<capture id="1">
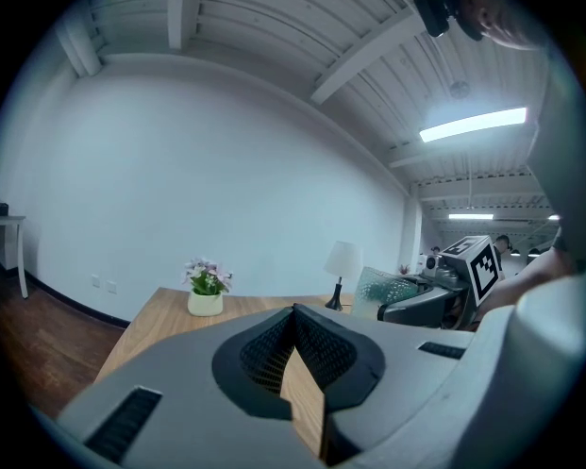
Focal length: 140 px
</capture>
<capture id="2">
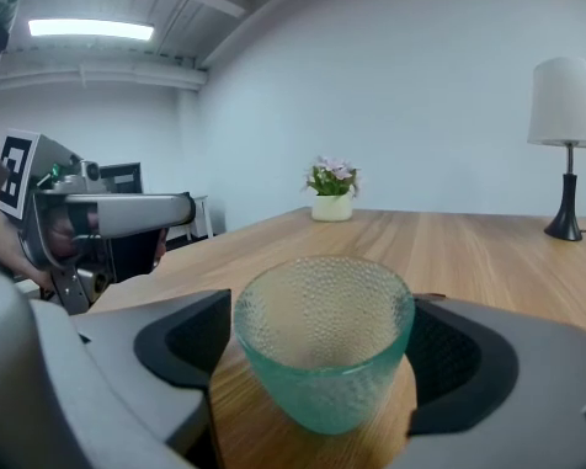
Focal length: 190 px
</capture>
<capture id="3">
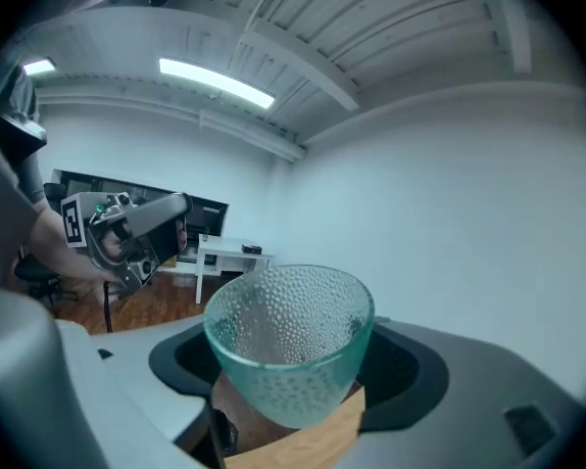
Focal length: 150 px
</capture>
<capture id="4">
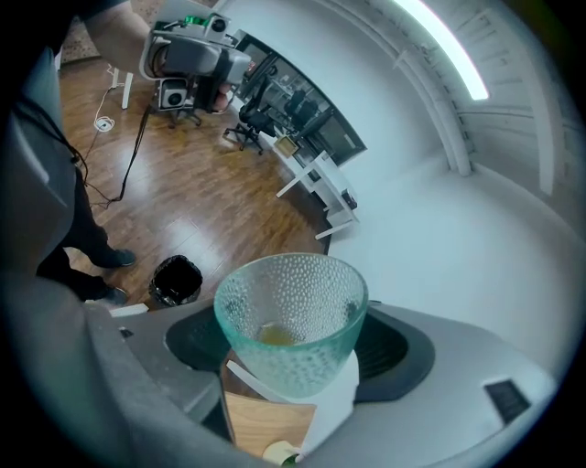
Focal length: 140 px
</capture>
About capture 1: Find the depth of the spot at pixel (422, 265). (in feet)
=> 8 ft
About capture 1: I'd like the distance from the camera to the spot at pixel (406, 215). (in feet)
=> 7 ft
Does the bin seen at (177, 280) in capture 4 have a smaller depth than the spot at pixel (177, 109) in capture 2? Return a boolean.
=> true
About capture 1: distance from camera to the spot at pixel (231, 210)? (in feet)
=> 3 ft
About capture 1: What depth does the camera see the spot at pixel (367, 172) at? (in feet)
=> 5 ft
